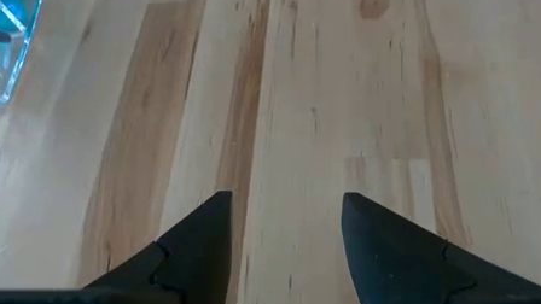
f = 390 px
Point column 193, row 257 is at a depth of 68mm.
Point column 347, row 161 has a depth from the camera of 202mm.
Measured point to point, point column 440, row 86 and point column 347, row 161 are 67mm apart.
